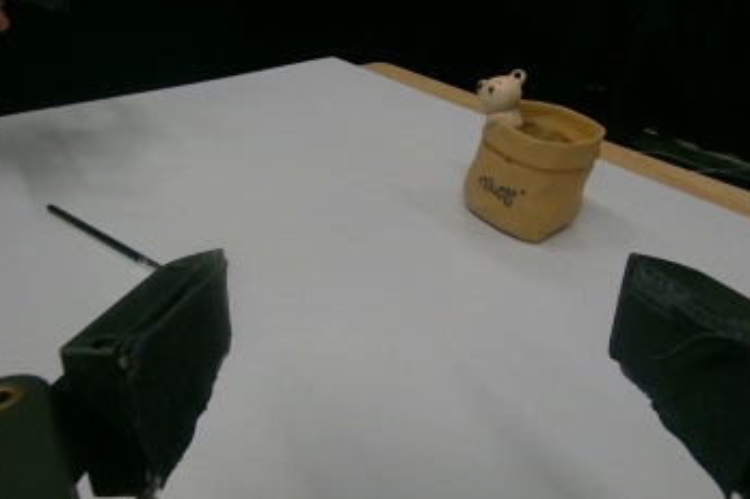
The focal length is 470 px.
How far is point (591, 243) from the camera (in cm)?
33.5
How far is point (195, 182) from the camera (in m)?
0.392
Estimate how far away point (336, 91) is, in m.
0.576
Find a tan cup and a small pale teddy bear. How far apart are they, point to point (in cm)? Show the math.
Tan cup: at (530, 167), depth ≈ 30.2 cm
Small pale teddy bear: at (500, 93), depth ≈ 30.4 cm
Offset in the image plane ≈ 5.2 cm
Depth offset = 30.4 − 30.2 = 0.2 cm
Distance = √(offset in the image plane² + depth offset²) = √(5.2² + 0.2²) = 5.2 cm
